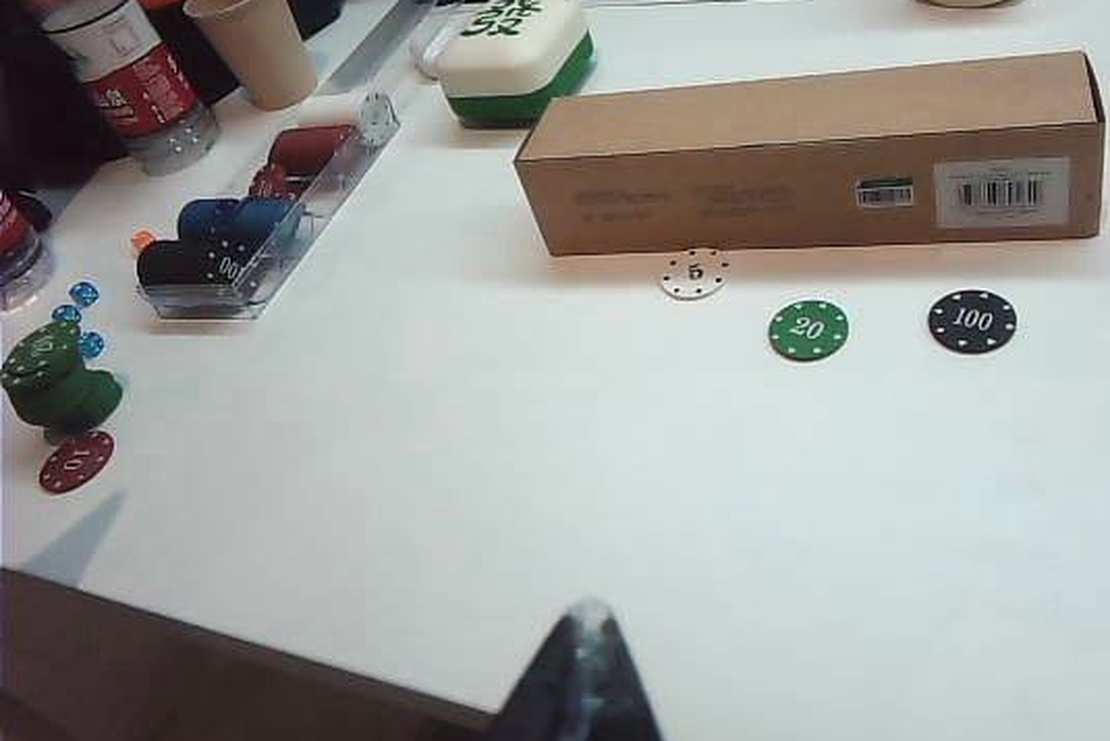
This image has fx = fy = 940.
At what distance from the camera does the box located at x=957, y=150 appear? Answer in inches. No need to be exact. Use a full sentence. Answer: Along the camera's viewing axis, the box located at x=957, y=150 is 18 in out.
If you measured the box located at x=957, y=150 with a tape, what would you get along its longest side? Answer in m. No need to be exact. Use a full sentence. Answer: The longest measurement of the box located at x=957, y=150 is around 0.29 m.
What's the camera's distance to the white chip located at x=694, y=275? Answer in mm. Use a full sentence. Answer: The estimated depth of the white chip located at x=694, y=275 from the camera is 506 mm.
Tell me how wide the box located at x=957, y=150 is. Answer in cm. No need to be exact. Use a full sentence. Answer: The box located at x=957, y=150 is approximately 9 cm in width.
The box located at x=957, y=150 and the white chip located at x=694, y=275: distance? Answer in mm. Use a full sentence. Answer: The actual distance between the box located at x=957, y=150 and the white chip located at x=694, y=275 is close to 150 mm.
